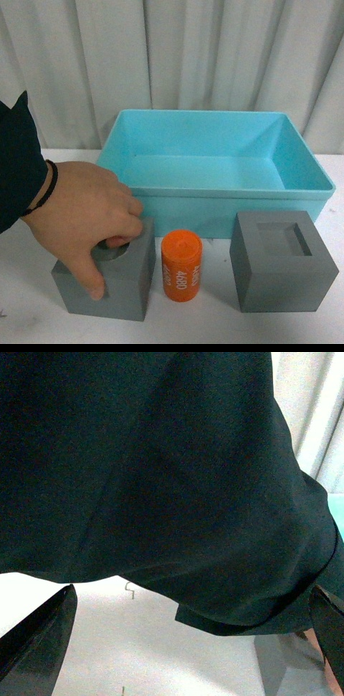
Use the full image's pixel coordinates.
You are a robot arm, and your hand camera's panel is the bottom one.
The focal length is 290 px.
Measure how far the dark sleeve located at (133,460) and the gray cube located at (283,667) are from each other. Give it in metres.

0.285 metres

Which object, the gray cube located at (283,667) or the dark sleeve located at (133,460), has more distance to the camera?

The gray cube

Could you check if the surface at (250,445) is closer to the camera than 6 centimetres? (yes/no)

No

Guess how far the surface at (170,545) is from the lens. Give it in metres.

0.097 metres

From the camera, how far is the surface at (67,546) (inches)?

3.3 inches

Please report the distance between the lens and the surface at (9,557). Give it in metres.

0.079 metres

